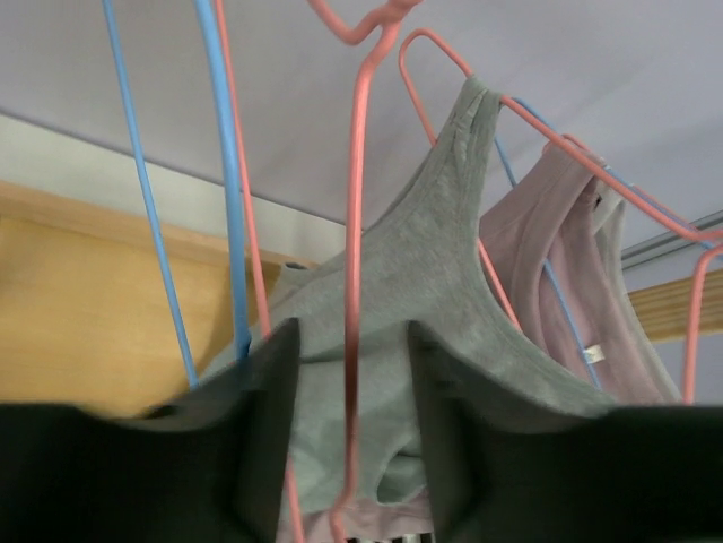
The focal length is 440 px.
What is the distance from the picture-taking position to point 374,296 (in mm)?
363

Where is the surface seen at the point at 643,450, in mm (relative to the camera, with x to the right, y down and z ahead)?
(21, 13, 32)

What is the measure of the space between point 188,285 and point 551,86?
1.562 feet

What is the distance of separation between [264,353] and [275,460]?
2.6cm

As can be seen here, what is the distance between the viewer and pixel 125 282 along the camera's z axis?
506mm

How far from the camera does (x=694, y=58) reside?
0.435 m

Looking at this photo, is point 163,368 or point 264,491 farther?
point 163,368

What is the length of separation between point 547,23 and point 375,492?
459 mm

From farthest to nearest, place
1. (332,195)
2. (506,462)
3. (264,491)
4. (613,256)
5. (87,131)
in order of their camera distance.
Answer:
(332,195) > (87,131) > (613,256) > (264,491) > (506,462)

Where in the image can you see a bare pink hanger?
(353, 260)

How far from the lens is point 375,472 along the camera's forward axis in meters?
0.405

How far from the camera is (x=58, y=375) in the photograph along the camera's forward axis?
0.440 meters

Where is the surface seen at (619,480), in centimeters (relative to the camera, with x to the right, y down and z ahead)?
(2.0, 1.6, 3.4)

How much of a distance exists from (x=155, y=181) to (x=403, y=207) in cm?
39.5

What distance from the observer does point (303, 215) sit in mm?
690

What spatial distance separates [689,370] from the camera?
0.741 ft

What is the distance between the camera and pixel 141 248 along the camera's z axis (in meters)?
0.525

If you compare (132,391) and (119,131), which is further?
(119,131)
